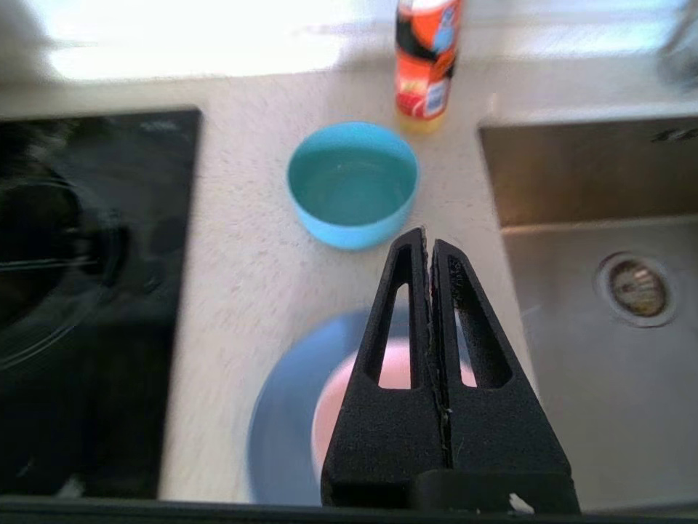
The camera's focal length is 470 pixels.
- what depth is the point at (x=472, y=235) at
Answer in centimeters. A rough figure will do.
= 42
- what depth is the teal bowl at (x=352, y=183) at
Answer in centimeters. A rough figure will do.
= 45
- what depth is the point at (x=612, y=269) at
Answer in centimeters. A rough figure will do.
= 64
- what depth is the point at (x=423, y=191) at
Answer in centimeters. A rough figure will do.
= 45
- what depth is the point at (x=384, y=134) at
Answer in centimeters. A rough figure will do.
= 42
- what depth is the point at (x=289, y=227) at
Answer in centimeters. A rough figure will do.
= 43
